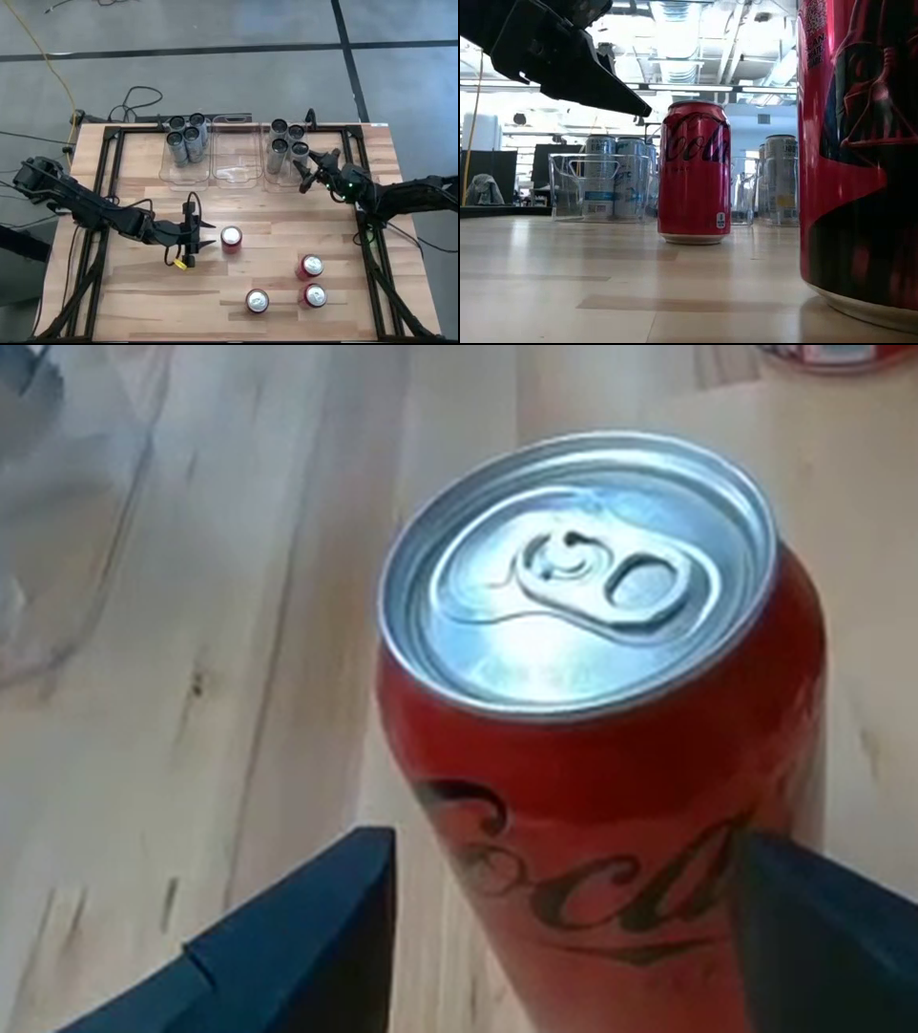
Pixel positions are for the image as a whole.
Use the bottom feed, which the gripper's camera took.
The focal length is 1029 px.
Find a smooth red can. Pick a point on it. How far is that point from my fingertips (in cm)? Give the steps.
Where the fingertips would meet: at (571, 881), depth ≈ 11.0 cm
Smooth red can: at (605, 742), depth ≈ 12.4 cm
Forward = object depth - fingertip depth = 12.4 - 11.0 = 1.4 cm
Right of the fingertips ≈ 0.6 cm
Down from the fingertips ≈ -1.4 cm
Straight-line distance = sqrt(forward^2 + right^2 + down^2) = sqrt(1.4^2 + 0.6^2 + (-1.4)^2) = 2.1 cm
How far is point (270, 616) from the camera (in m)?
0.335
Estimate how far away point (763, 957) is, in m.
0.097
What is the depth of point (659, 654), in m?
0.127
